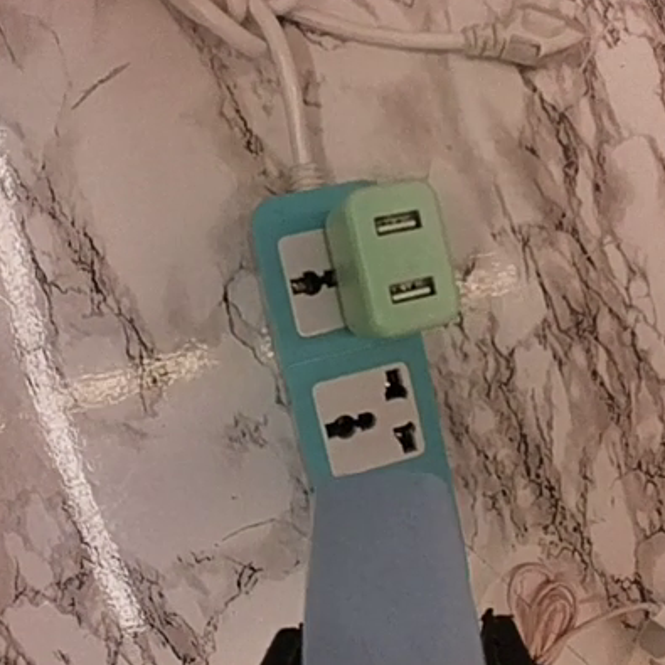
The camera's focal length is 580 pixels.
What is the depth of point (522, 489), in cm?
24.6
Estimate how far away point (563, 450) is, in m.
0.249
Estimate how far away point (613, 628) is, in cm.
26.6
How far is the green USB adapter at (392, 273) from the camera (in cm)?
15.4
